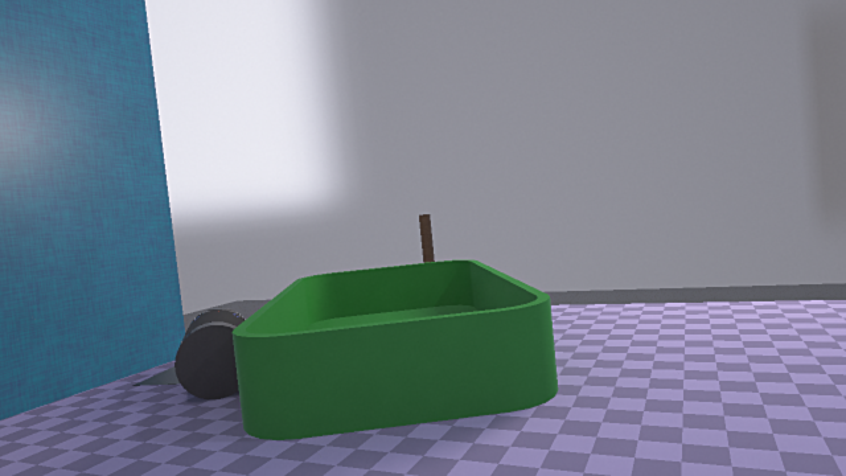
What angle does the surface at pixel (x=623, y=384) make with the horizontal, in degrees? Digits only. 0
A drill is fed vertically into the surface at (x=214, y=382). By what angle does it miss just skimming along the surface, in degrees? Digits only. 0
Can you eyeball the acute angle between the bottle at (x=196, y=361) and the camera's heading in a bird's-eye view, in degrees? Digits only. 18
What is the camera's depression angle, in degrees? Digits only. 3
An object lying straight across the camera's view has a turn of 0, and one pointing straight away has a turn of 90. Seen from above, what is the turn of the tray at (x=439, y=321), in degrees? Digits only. 86
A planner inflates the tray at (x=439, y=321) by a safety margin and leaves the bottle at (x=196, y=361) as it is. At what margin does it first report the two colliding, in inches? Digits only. 0.2
